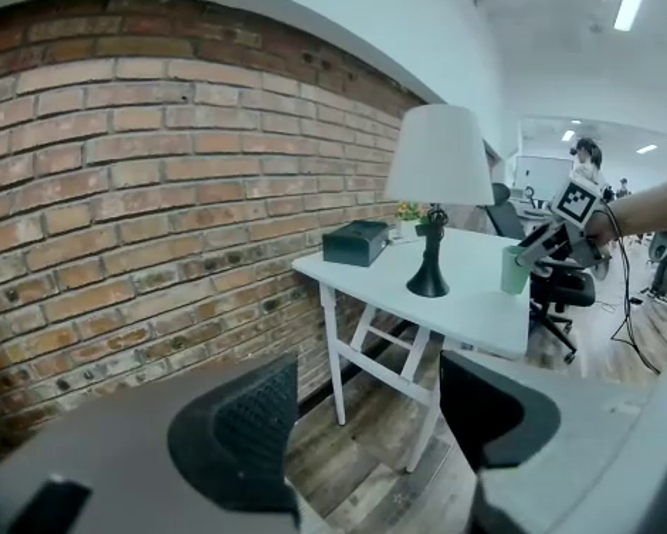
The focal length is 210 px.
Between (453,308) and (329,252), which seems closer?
(453,308)

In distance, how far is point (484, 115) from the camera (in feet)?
4.398

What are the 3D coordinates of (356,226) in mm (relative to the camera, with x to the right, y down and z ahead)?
(78, -138, 724)

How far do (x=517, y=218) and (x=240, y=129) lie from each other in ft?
6.055

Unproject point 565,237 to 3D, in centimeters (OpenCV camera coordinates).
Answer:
(39.1, -4.1, 23.8)

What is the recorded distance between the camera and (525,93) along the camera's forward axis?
1726 mm

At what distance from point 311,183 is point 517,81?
3.728 m

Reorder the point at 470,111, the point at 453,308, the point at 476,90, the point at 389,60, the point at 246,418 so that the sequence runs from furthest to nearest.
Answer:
the point at 476,90 > the point at 389,60 > the point at 453,308 > the point at 470,111 > the point at 246,418

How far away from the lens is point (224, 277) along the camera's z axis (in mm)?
575

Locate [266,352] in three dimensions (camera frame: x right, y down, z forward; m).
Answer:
(-0.235, 0.294, 0.726)

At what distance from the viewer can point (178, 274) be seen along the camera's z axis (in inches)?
19.34

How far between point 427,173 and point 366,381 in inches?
43.06

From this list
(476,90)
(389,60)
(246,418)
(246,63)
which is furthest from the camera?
(476,90)

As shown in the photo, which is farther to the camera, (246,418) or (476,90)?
(476,90)

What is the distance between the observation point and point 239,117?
1.528ft

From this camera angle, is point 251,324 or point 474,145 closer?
point 474,145

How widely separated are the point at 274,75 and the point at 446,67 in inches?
38.14

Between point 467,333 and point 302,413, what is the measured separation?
912 millimetres

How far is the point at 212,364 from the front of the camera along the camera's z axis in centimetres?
60.4

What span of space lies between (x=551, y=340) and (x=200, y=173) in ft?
6.874

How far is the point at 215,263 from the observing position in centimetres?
54.7

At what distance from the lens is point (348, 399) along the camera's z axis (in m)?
0.992

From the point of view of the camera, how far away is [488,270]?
50.7 cm
